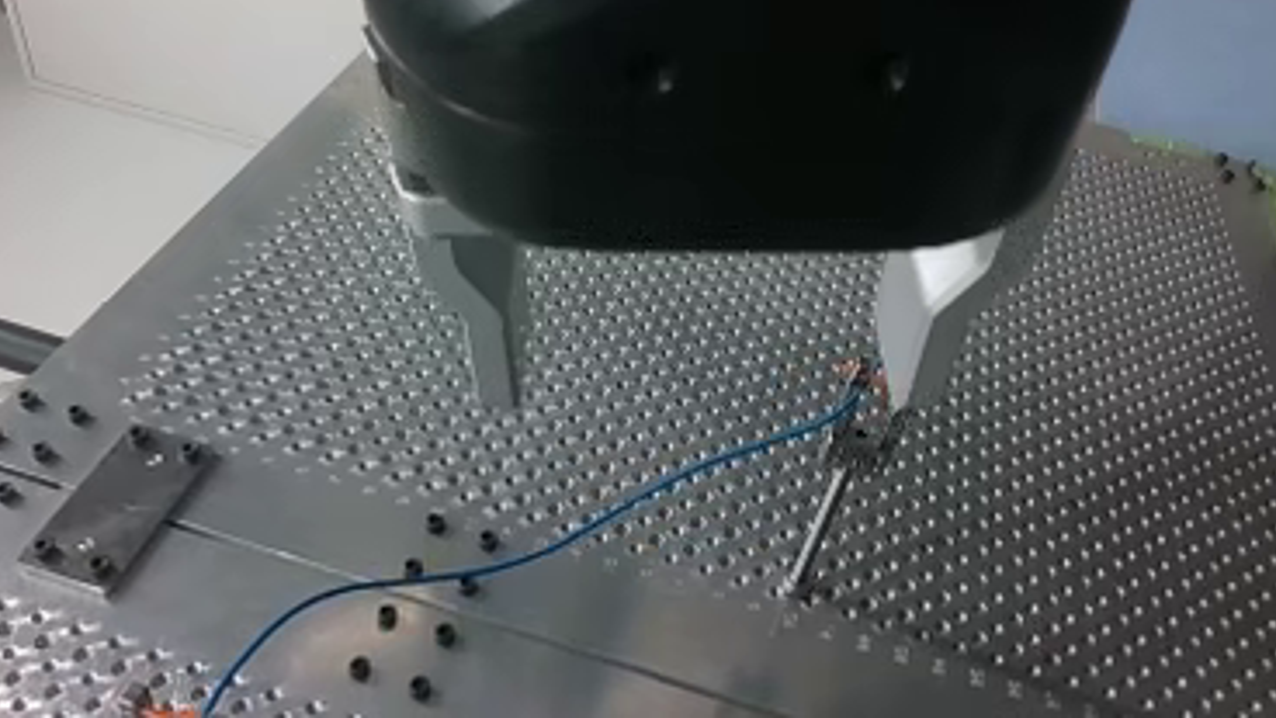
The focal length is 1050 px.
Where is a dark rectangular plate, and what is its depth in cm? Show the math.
Pixel: (116, 501)
Edge pixels: (60, 581), (176, 438)
Apparent span = sqrt((176 - 60)**2 + (581 - 438)**2) = 184 px
Physical span ~ 9.5 cm
Distance = focal length * physical span / apparent span = 1050 * 9.5 / 184 = 54.2 cm
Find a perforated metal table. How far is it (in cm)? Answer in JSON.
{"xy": [1100, 459], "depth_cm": 68.6}
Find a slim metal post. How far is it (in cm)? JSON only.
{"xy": [826, 511], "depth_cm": 52.3}
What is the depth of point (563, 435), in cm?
63.6
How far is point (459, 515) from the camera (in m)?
0.58
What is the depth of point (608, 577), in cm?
56.5
